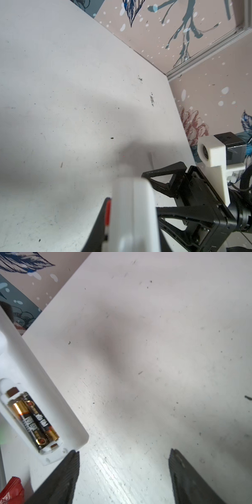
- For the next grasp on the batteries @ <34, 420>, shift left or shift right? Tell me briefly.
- Left, judging by the image.
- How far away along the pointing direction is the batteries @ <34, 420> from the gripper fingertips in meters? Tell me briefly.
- Roughly 0.032 m ahead of the tips.
